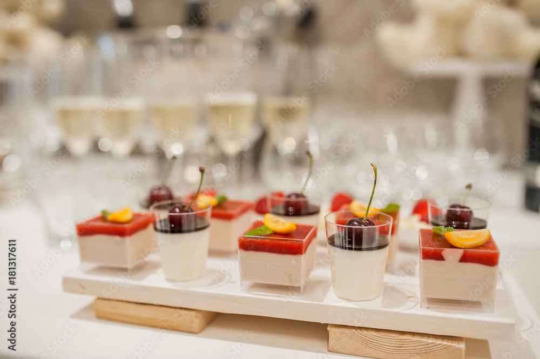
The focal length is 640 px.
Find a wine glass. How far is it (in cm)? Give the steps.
Location: (76, 98)
Endpoints: (75, 154), (79, 48)
Apparent span = √((79 - 75)² + (154 - 48)²) = 106 px
Real span ≈ 12.6 cm
Depth = focal length · real span / apparent span = 640 · 12.6 / 106 = 76.1 cm
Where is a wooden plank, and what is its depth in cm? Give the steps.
Location: (296, 306)
Endpoints: (66, 277), (513, 319)
Apparent span = √((513 - 66)² + (319 - 277)²) = 449 px
Real span ≈ 32.8 cm
Depth = focal length · real span / apparent span = 640 · 32.8 / 449 = 46.8 cm
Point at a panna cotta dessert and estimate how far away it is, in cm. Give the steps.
Location: (358, 251)
Endpoints: (356, 299), (372, 163)
Apparent span = √((372 - 356)² + (299 - 163)²) = 137 px
Real span ≈ 9.6 cm
Depth = focal length · real span / apparent span = 640 · 9.6 / 137 = 44.8 cm
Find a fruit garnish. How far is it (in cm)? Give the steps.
Location: (362, 224)
Endpoints: (357, 246), (376, 166)
Apparent span = √((376 - 357)² + (246 - 166)²) = 82 px
Real span ≈ 5.7 cm
Depth = focal length · real span / apparent span = 640 · 5.7 / 82 = 44.5 cm
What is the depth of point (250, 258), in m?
0.473
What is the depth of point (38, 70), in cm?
79.7
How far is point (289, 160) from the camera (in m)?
0.812
